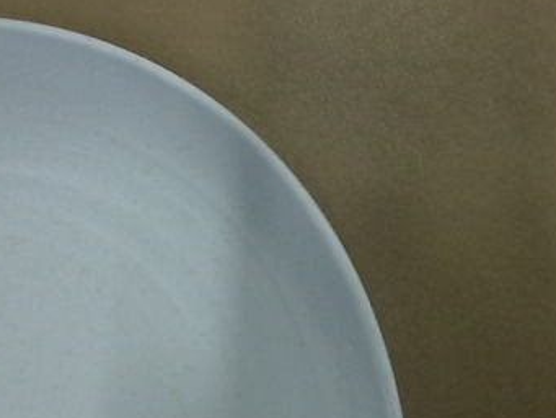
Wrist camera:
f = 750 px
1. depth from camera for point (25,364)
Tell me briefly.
It's 192 mm away.
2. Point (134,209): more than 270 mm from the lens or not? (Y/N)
N
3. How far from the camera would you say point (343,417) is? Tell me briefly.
171 mm.
